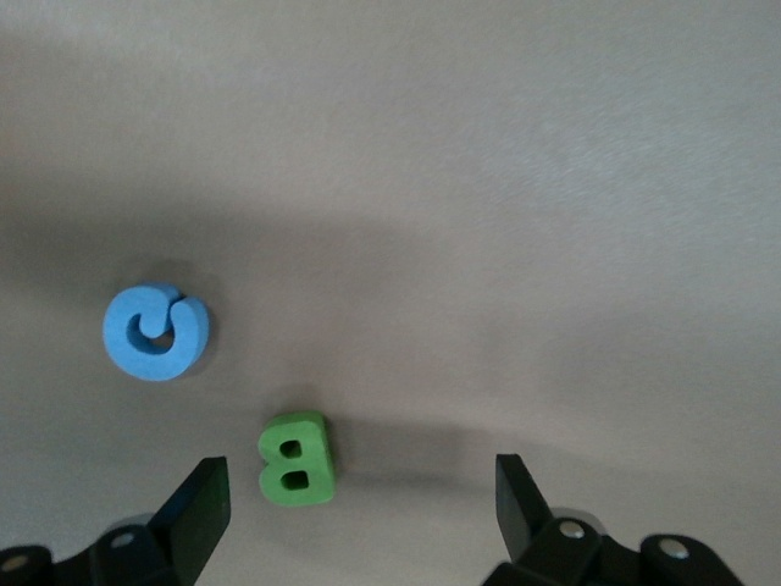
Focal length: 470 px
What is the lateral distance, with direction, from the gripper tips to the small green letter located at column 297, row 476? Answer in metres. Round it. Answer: 0.02 metres left
